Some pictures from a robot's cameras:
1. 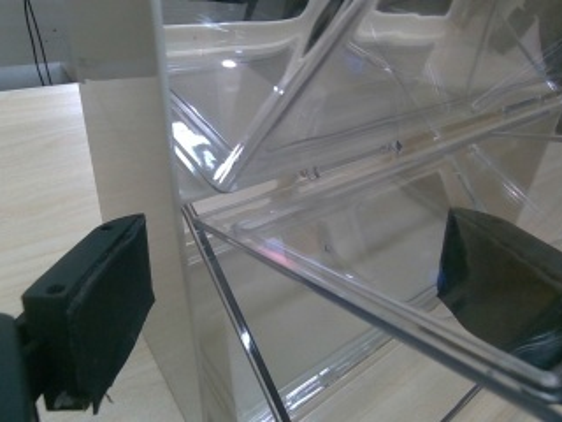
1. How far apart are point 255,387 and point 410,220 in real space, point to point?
18.8 cm
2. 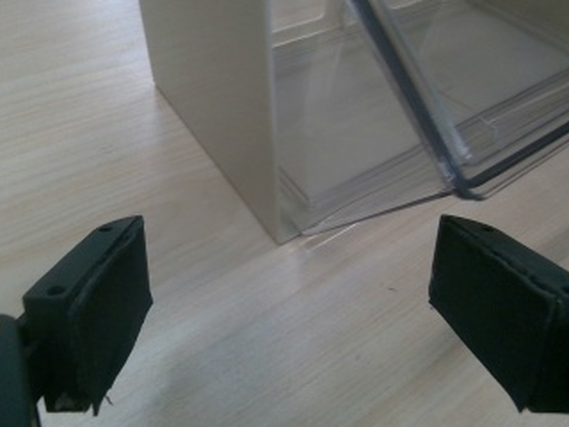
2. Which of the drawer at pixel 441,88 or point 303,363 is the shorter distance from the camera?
point 303,363
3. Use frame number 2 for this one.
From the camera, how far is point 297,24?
25.8 cm
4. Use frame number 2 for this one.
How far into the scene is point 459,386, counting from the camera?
13.7 cm
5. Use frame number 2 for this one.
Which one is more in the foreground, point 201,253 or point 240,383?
point 240,383
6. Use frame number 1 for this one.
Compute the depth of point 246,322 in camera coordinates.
21.7 cm
